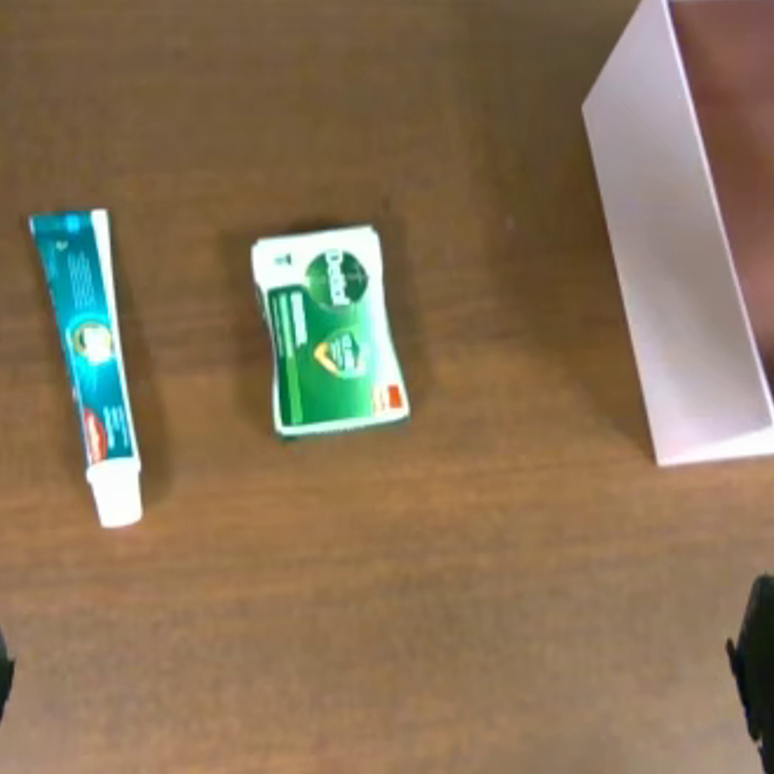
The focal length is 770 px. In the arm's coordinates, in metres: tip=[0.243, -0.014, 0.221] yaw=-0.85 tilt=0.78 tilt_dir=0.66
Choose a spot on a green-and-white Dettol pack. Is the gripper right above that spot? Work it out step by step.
Green-and-white Dettol pack: at (320, 270)
Spot straight below the gripper: (338, 613)
Error right in the picture: about -0.012 m
Error up in the picture: about 0.140 m
Picture right, in the arm's axes = (cos(yaw), sin(yaw)) = (cos(-0.85), sin(-0.85)) = (0.660, -0.751)
Picture up, in the arm's axes = (-sin(yaw), cos(yaw)) = (0.751, 0.660)
Move = error right * picture right + error up * picture up = -0.012 * (0.660, -0.751) + 0.140 * (0.751, 0.660) = (0.097, 0.101) m
New position = tip + move = (0.243, -0.014) + (0.097, 0.101) = (0.340, 0.087) m
Length of the move = sqrt(0.097^2 + 0.101^2) = 0.140 m
Lined up (within 0.02 m)? 0.140 >= 0.02, so no
